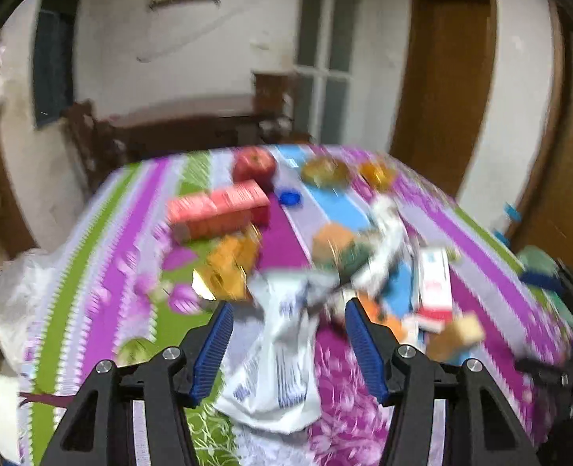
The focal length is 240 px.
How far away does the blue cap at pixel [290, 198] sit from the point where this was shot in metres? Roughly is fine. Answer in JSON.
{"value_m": 0.40}
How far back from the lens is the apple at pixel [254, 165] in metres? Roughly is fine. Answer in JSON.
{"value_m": 0.39}
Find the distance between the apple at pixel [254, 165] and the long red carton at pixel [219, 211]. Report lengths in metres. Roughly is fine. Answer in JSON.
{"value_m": 0.12}
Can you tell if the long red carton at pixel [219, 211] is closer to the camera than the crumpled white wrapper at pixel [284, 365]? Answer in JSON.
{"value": false}
